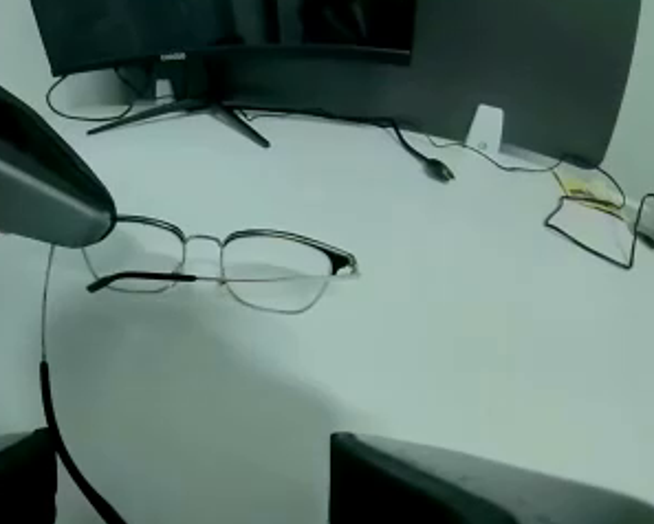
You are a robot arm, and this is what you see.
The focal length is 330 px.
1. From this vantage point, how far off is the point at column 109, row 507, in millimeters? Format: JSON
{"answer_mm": 93}
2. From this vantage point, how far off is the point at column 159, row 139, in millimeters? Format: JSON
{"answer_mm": 421}
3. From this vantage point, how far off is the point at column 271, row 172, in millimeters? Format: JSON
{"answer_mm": 346}
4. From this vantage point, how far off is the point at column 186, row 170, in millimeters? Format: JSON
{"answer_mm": 340}
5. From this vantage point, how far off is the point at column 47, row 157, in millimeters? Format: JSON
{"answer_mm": 108}
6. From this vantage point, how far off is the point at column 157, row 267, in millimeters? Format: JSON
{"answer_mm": 211}
